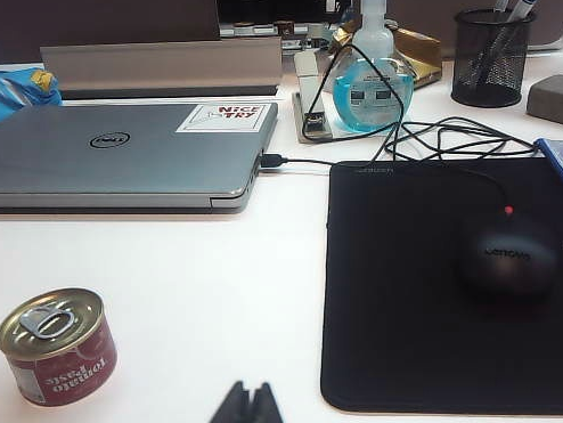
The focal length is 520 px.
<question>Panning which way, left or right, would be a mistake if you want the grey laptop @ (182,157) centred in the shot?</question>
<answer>right</answer>
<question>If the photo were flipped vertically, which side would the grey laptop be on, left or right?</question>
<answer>left</answer>
